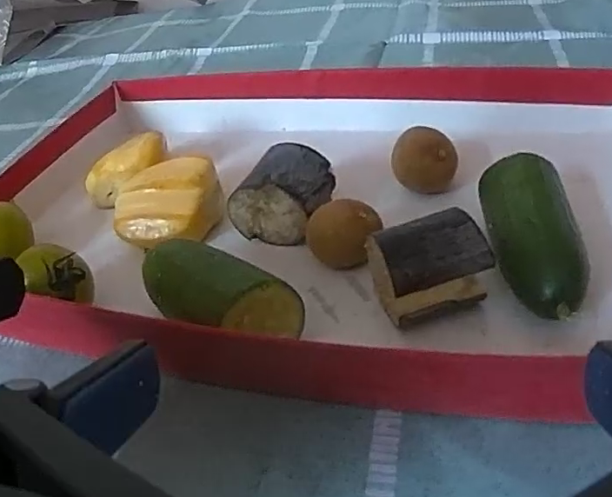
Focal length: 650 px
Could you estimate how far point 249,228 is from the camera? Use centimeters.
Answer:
26.8 cm.
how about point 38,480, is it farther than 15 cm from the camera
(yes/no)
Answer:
No.
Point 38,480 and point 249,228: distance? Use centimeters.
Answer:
19.9 cm.
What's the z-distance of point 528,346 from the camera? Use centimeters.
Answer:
20.4 cm.
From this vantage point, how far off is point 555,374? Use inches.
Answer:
6.4 in.
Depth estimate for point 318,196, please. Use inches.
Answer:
10.3 in.
